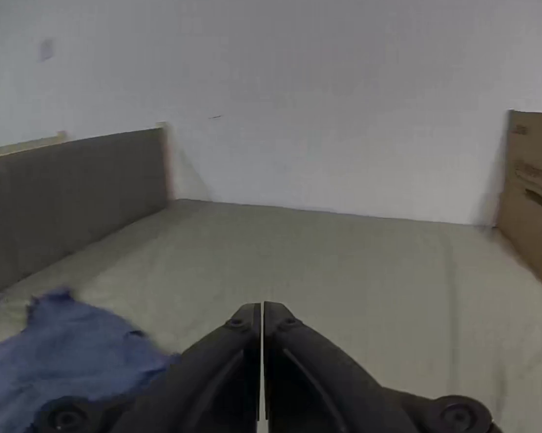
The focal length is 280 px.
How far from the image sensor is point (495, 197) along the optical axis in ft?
3.02

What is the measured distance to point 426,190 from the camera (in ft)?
3.31

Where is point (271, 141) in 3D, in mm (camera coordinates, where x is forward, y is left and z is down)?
(1122, -4, -310)

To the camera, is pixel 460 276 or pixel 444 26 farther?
pixel 444 26

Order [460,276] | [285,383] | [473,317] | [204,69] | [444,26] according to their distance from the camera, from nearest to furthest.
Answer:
[285,383] → [473,317] → [460,276] → [444,26] → [204,69]

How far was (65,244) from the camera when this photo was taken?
2.387ft

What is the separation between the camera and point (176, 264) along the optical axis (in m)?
0.74

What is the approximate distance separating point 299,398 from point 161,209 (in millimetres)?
1232

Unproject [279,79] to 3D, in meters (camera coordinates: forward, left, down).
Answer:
(1.022, -0.036, -0.549)

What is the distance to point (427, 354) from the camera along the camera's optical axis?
0.43 meters

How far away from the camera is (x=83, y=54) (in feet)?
3.98

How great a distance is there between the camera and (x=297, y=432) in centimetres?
7.4

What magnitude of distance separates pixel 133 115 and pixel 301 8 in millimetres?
969

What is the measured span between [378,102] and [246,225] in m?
0.69

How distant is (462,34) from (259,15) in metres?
0.83

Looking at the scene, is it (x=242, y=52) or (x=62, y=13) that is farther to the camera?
(x=62, y=13)

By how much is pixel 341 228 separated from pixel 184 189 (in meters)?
0.77

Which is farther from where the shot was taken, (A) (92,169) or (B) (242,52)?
(B) (242,52)

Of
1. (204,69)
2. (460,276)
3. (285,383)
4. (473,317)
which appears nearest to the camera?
(285,383)

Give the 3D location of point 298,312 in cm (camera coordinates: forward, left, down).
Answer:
(56.9, -5.9, 20.4)

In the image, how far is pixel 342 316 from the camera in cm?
54.9

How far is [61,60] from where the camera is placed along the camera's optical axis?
1.27 meters

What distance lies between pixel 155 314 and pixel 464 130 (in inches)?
46.93
